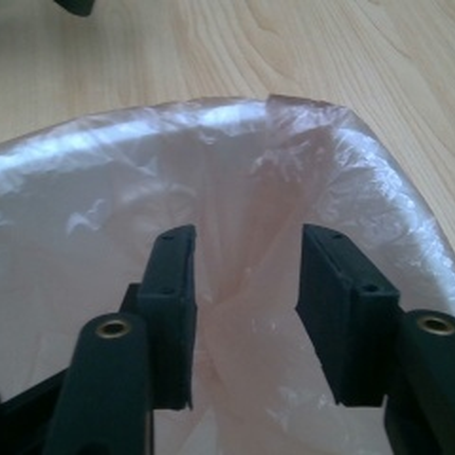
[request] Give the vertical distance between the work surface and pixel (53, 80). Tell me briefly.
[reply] It's 0.0 cm up.
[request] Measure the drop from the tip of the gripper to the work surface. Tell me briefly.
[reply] The drop is 14.1 cm.
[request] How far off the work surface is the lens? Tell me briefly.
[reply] The camera is at 24.6 cm.
